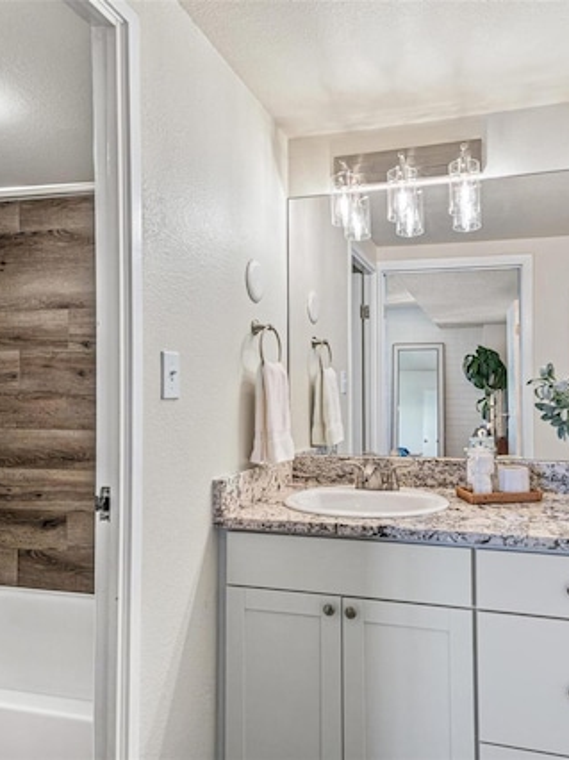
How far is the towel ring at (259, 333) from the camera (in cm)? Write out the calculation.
Edge pixels: (251, 321), (264, 361)
Physical size ≈ 14.7 cm
Size in the image = √((264 − 251)² + (361 − 321)²) = 42 px
Focal length ≈ 540 px
Distance from the camera = focal length × physical size ÷ size in the image = 540 × 14.7 ÷ 42 = 189.0 cm
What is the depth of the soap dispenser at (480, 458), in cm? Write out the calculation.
Edge pixels: (483, 423), (483, 494)
Physical size ≈ 24.1 cm
Size in the image = 494 − 423 = 71 px
Distance from the camera = focal length × physical size ÷ size in the image = 540 × 24.1 ÷ 71 = 183.3 cm
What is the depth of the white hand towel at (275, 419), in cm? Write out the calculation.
Edge pixels: (272, 361), (272, 464)
Physical size ≈ 34.4 cm
Size in the image = 464 − 361 = 103 px
Distance from the camera = focal length × physical size ÷ size in the image = 540 × 34.4 ÷ 103 = 180.3 cm
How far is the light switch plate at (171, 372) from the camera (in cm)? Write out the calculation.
Edge pixels: (170, 351), (170, 400)
Physical size ≈ 12.5 cm
Size in the image = 400 − 351 = 49 px
Distance from the camera = focal length × physical size ÷ size in the image = 540 × 12.5 ÷ 49 = 137.8 cm
